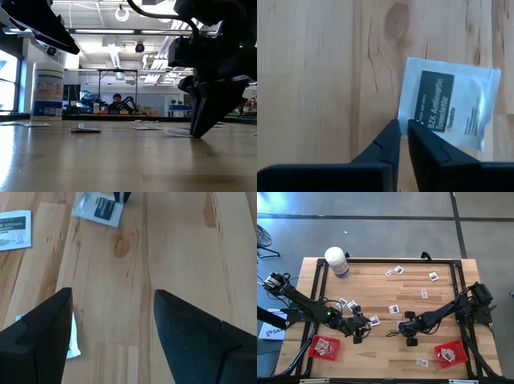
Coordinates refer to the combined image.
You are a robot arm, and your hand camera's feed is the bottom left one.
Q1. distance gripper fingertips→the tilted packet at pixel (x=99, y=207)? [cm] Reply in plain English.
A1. Straight-line range from the fingertips to the tilted packet at pixel (x=99, y=207): 21.5 cm.

